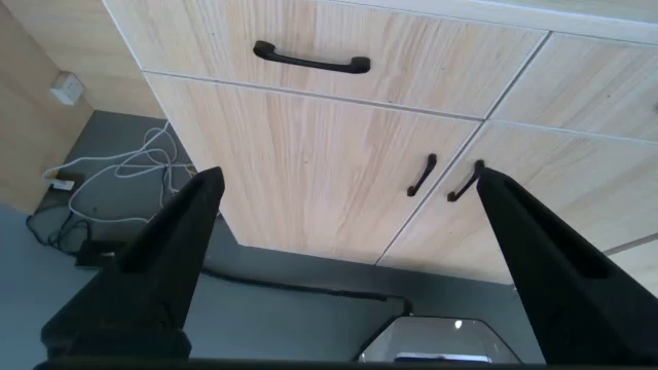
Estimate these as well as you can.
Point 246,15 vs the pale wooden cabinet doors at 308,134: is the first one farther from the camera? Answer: no
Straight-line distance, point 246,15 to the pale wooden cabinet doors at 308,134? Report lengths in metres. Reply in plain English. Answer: About 0.195m, straight-line.
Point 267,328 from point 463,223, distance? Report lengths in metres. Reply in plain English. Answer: It comes to 0.628m.
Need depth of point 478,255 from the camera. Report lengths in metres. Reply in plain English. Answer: 0.883m or so.
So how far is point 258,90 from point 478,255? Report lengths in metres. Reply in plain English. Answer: Just about 0.720m.
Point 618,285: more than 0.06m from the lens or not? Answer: yes
